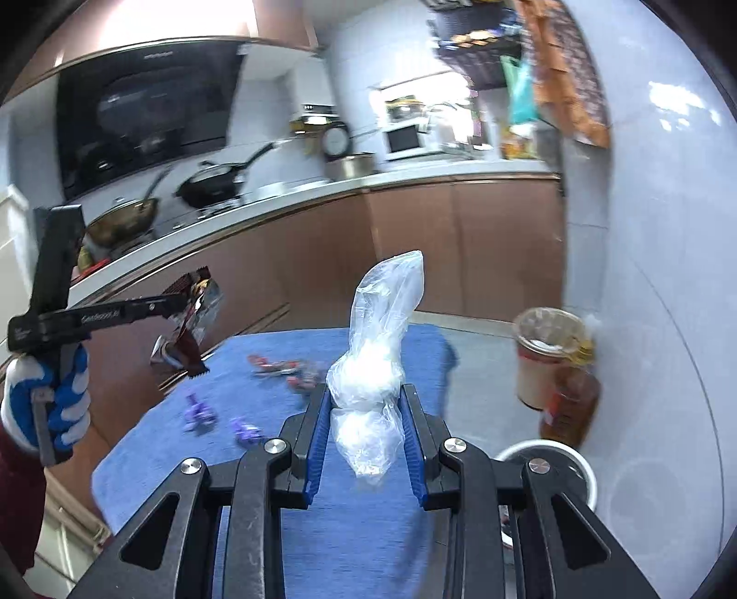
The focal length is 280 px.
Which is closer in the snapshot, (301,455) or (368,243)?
(301,455)

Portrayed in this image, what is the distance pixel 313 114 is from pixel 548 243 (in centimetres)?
152.1

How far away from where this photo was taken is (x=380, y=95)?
1.47m

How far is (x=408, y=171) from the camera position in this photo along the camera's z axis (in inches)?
43.60

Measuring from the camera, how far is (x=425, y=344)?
532 millimetres

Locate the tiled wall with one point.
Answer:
[654,276]

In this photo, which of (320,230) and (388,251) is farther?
(388,251)

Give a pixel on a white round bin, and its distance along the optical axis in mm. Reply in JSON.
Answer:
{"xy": [553, 454], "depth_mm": 447}

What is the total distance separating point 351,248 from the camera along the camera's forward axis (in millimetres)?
1264

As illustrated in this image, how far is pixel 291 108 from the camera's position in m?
1.37

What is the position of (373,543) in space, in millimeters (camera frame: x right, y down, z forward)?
(10, 234, 229)

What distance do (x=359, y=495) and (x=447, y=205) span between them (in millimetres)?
1113

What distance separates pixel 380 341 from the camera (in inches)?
4.87

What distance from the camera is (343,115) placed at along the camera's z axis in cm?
162.9

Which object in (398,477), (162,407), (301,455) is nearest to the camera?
(301,455)

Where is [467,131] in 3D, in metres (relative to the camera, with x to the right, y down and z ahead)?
(0.587, -1.070, 1.262)

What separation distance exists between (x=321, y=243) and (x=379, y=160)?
996mm

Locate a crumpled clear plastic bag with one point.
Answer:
(375, 368)

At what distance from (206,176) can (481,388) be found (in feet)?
4.44

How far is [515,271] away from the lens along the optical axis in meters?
1.05

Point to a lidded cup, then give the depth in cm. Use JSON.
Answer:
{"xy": [546, 350], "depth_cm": 69.6}
